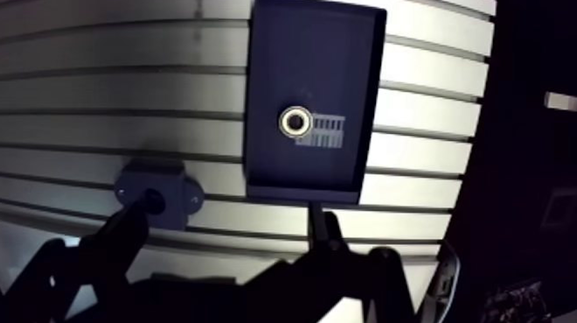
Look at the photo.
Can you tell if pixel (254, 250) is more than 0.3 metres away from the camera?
yes
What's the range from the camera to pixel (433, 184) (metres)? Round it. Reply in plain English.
From where the picture was taken, pixel (433, 184) is about 0.39 metres away.
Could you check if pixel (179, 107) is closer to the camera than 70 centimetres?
yes
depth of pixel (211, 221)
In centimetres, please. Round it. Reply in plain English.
Pixel (211, 221) lies at roughly 40 centimetres from the camera.
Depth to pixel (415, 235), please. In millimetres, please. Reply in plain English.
Pixel (415, 235) lies at roughly 416 millimetres from the camera.
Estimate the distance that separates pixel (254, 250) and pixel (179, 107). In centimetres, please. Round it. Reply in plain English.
The distance separating pixel (254, 250) and pixel (179, 107) is roughly 20 centimetres.
